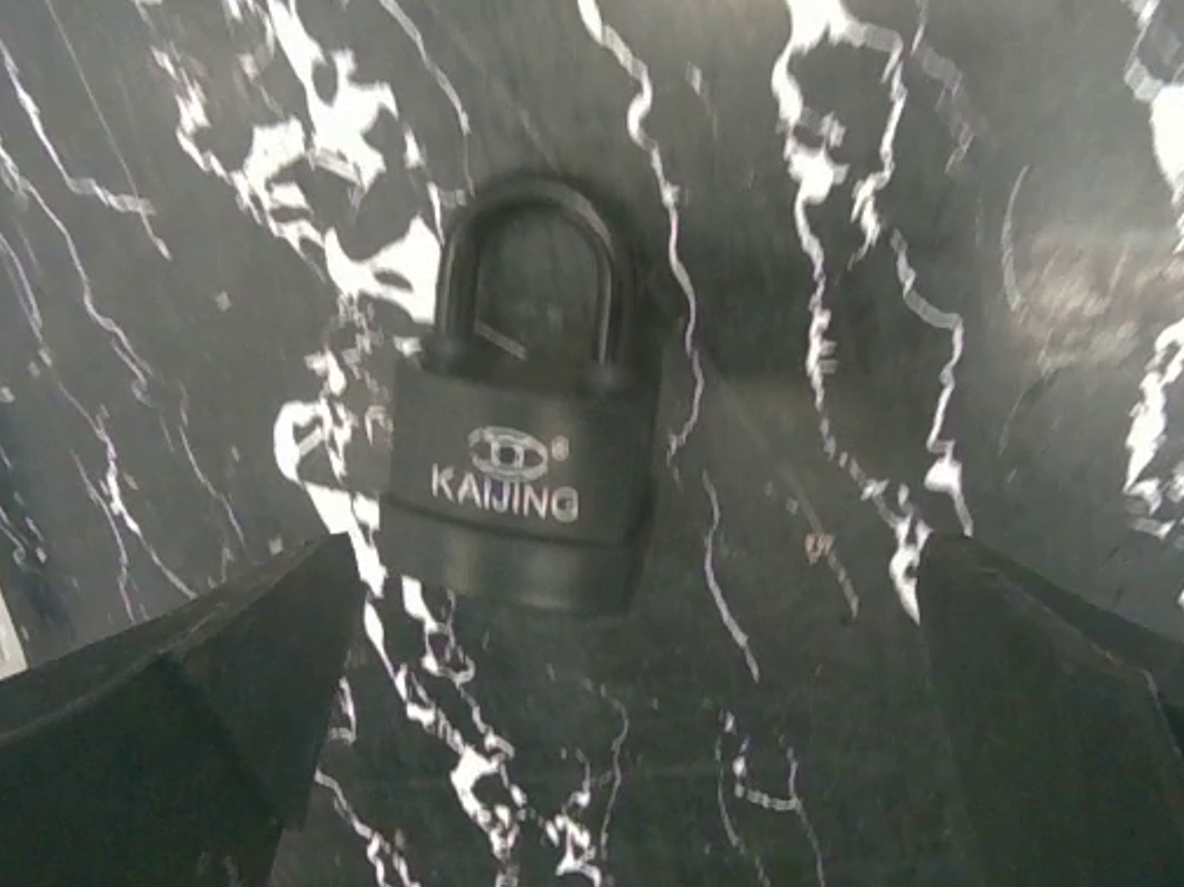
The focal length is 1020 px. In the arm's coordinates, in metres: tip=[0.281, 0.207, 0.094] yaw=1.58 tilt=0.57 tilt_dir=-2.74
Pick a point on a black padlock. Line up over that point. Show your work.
Black padlock: pixel (513, 504)
Where the gripper would land: (692, 390)
Offset right in the image ≈ -0.032 m
Offset up in the image ≈ -0.018 m
Image right, in the arm's axes = (cos(yaw), sin(yaw)) = (cos(1.58), sin(1.58)) = (-0.009, 1.000)
Image up, in the arm's axes = (-sin(yaw), cos(yaw)) = (-1.000, -0.009)
Move = offset right × image right + offset up × image up = -0.032 × (-0.009, 1.000) + (-0.018) × (-1.000, -0.009) = (0.018, -0.032) m
Goal = tip + move = (0.281, 0.207) + (0.018, -0.032) = (0.299, 0.175) m
Distance to move = √(0.018² + (-0.032)²) = 0.037 m
Lined up to begin with (within 0.02 m)? 0.037 ≥ 0.02, so no
